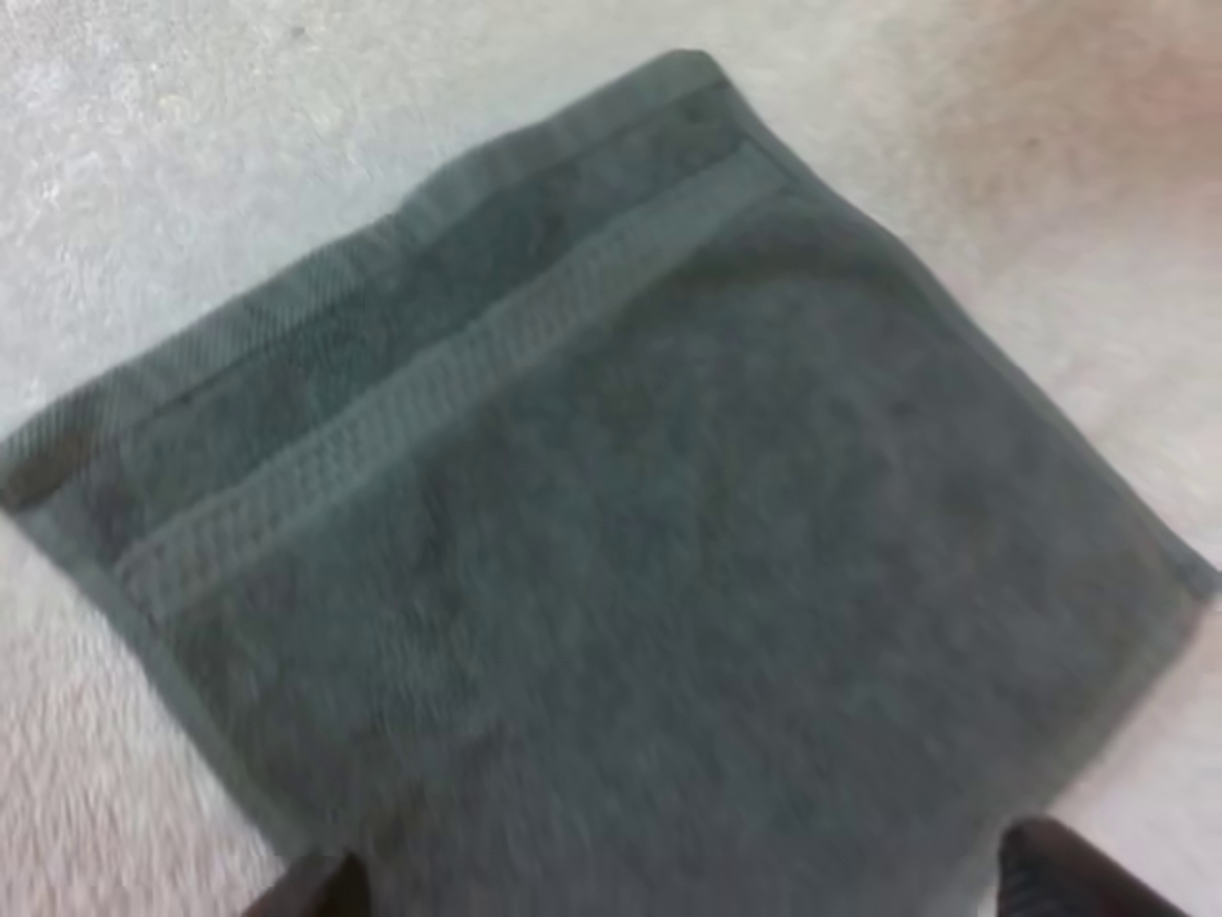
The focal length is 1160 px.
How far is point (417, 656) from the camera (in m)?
0.32
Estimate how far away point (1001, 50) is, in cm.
43.4
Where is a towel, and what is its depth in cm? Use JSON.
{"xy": [631, 497], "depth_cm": 34.9}
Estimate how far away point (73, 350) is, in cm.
31.4
